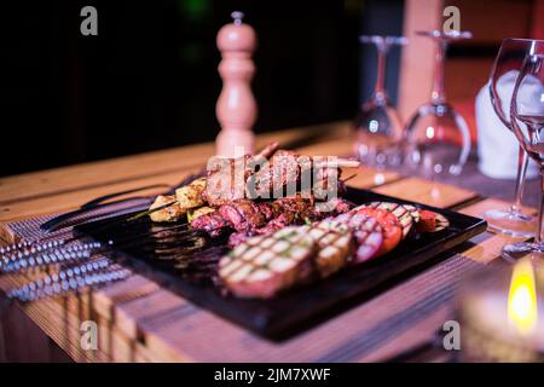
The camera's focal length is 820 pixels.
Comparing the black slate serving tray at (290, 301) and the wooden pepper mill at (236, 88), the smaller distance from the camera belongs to the black slate serving tray.
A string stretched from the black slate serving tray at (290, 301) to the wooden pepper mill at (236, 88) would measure 472 mm.
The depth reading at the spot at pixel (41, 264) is 718 mm.
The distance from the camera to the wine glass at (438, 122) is 1125 mm.
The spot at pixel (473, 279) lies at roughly 746 mm from the camera.
